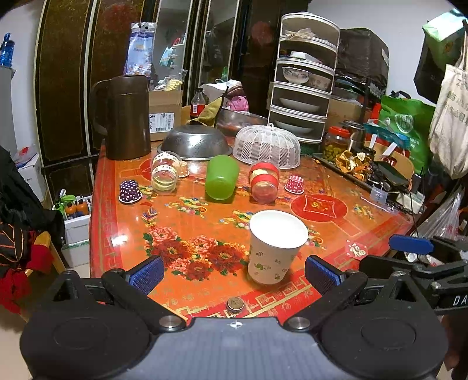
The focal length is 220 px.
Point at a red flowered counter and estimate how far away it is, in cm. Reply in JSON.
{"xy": [336, 225], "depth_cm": 40.7}
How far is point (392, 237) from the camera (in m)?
0.194
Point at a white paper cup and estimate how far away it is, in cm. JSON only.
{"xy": [275, 248], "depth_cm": 22.0}
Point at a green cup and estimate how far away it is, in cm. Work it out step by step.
Position in the image: (221, 181)
Edges: (205, 176), (237, 179)
Size in pixels = √((237 − 205)² + (179 − 176)²) = 32 px
Real size ≈ 6.1 cm
Depth = focal length × real size / size in pixels = 220 × 6.1 / 32 = 41.9 cm
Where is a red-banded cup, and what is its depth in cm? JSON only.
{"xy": [264, 182], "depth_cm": 41.4}
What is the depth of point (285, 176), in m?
0.589
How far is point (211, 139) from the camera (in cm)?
63.9
